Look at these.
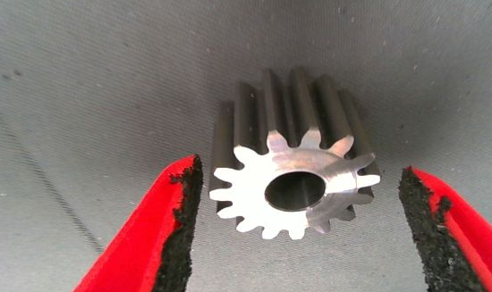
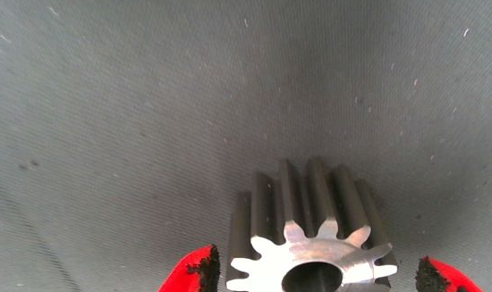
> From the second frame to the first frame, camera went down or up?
Down.
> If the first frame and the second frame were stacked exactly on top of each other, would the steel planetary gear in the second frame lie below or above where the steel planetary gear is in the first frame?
Below.
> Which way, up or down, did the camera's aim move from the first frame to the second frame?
Up.
